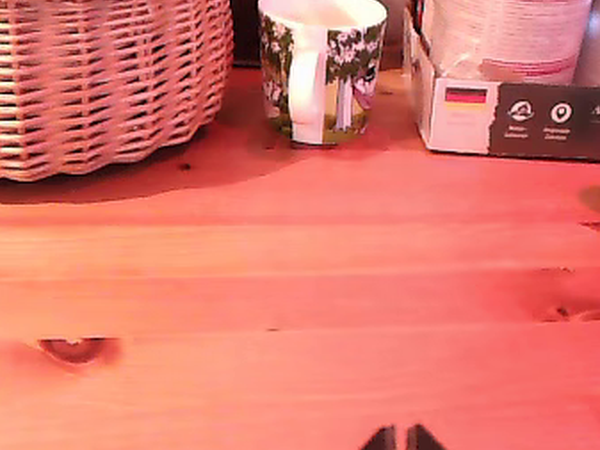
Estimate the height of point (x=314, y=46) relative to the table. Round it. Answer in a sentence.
It's 3 inches up.

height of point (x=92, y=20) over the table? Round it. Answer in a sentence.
It's 4 inches up.

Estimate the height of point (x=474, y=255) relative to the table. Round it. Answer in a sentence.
It's 0 inches up.

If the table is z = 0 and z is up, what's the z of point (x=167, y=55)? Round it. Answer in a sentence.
Its height is 3 inches.

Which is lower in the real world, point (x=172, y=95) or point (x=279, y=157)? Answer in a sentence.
It's point (x=279, y=157).

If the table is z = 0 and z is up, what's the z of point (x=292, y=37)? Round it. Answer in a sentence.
Its height is 3 inches.

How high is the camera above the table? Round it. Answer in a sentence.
The camera is at 10 inches.

